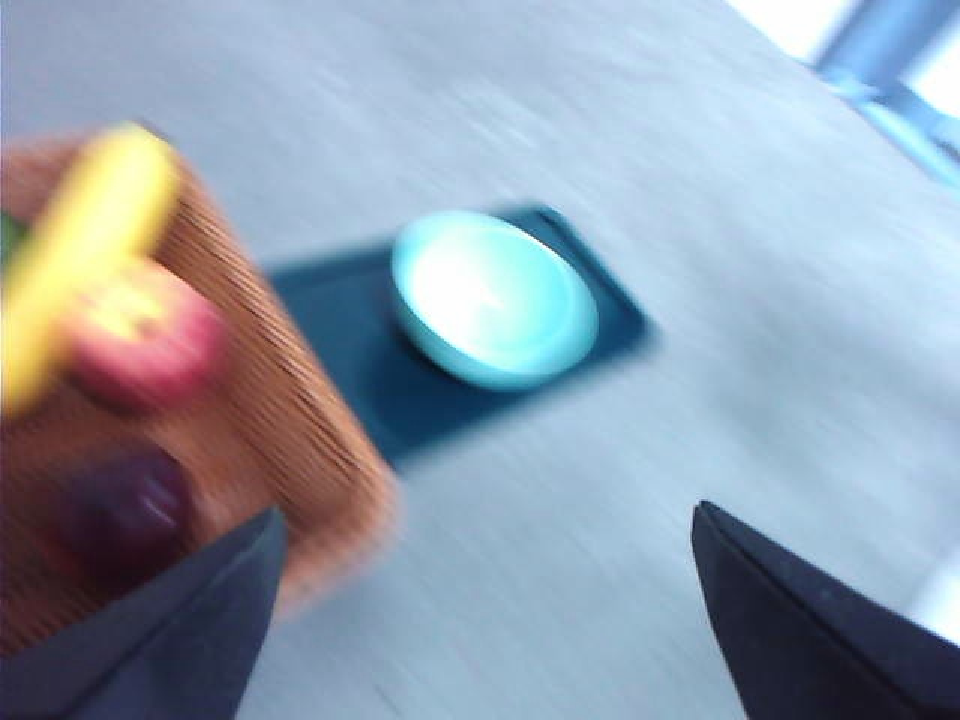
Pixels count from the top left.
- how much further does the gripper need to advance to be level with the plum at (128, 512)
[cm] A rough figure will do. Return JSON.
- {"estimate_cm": 13}
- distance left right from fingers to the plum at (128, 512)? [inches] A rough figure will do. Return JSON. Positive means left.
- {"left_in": 6}
